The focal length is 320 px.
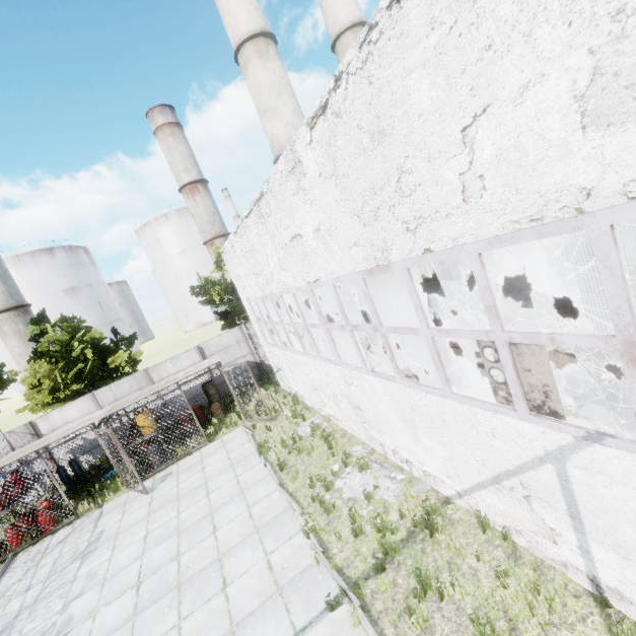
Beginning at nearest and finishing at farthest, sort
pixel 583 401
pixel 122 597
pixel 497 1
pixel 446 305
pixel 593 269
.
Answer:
pixel 497 1
pixel 583 401
pixel 122 597
pixel 593 269
pixel 446 305

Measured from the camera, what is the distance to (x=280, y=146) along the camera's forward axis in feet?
63.1

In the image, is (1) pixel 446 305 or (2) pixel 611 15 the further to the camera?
(1) pixel 446 305

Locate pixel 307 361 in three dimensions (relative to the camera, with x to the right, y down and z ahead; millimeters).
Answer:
(-362, 1555, 11594)

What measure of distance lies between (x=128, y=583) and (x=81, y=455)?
477 inches

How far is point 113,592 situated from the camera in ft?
26.5

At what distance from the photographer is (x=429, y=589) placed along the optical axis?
5.35 meters

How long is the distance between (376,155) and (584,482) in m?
4.91

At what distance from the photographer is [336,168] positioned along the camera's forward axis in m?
5.48

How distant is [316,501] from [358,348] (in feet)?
13.8

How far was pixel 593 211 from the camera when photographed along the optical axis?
275 cm

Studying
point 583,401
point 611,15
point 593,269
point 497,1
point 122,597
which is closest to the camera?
point 611,15

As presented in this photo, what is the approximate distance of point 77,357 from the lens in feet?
63.3

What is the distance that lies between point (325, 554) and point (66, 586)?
7.98m

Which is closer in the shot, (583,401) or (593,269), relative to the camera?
(583,401)

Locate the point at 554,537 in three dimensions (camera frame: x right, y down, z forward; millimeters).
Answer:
(3445, 3191, 4722)

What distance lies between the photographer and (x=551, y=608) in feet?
14.8

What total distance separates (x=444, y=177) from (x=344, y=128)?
6.44 feet

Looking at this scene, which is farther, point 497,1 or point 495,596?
point 495,596

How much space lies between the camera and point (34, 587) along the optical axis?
958cm

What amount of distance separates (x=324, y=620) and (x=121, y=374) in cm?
1821

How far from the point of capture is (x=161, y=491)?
39.7 ft

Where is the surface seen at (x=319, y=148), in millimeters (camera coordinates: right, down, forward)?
(18, -2946, 5653)
